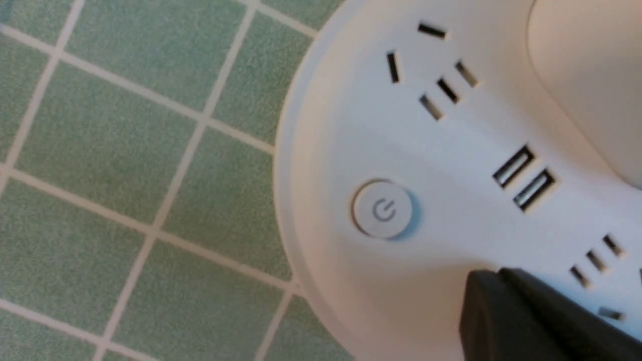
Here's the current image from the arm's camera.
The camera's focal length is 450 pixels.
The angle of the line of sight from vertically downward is 8 degrees.
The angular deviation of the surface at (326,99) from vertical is 78 degrees.
